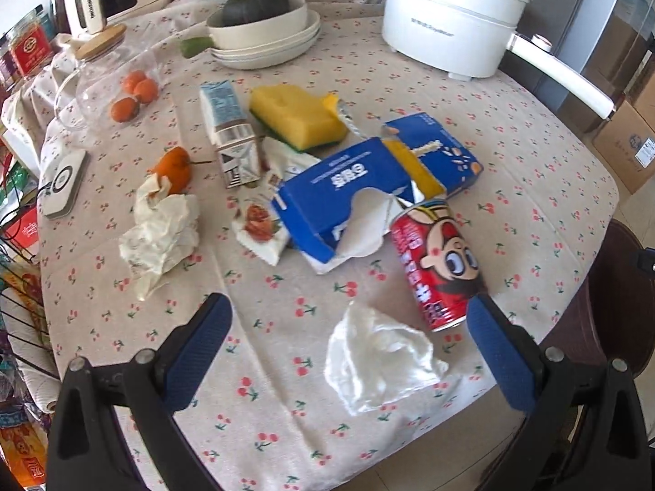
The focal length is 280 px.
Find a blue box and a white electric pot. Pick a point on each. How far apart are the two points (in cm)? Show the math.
Blue box: at (313, 201), depth ≈ 19.8 cm
White electric pot: at (449, 17), depth ≈ 29.1 cm
Difference in the image plane ≈ 30.9 cm
Depth difference = 29.1 − 19.8 = 9.3 cm
Straight-line distance = √(difference in the image plane² + depth difference²) = √(30.9² + 9.3²) = 32.3 cm
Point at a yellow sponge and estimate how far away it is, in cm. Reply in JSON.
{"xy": [295, 115], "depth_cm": 23.6}
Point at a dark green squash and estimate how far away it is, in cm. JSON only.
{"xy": [260, 2], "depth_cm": 28.1}
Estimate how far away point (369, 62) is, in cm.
37.0
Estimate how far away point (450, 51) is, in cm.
33.5
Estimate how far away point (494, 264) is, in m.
0.212
